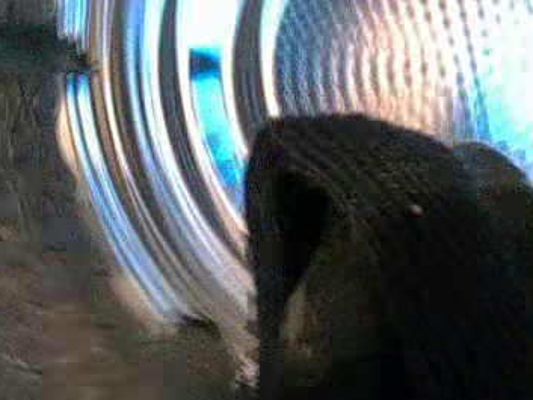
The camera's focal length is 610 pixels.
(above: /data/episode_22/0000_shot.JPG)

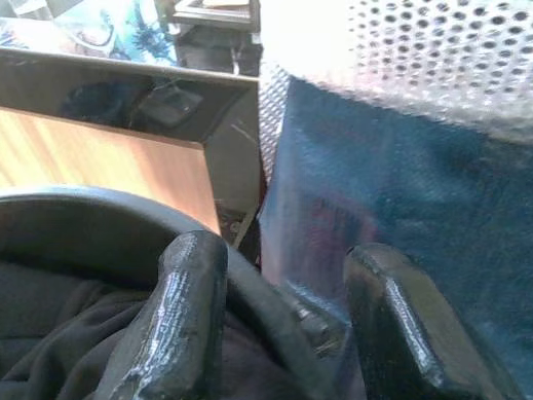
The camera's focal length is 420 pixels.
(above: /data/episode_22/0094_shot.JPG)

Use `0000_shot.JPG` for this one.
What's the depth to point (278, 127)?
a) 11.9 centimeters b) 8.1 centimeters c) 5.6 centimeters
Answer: b
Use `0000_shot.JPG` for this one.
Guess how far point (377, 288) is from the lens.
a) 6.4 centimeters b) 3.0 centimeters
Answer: a
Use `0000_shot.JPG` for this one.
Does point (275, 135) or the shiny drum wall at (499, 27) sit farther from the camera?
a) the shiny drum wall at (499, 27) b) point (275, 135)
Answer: a
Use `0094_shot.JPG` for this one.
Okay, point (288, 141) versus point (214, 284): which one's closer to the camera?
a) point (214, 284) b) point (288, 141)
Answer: a
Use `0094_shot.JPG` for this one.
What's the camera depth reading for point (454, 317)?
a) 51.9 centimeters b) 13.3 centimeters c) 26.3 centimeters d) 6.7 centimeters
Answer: d
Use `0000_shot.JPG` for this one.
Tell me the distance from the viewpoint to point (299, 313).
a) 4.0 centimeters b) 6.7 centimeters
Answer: b
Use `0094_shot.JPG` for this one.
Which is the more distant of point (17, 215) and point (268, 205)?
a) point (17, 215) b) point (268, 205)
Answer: b
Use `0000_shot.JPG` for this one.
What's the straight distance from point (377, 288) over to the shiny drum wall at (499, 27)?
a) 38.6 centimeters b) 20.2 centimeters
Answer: a
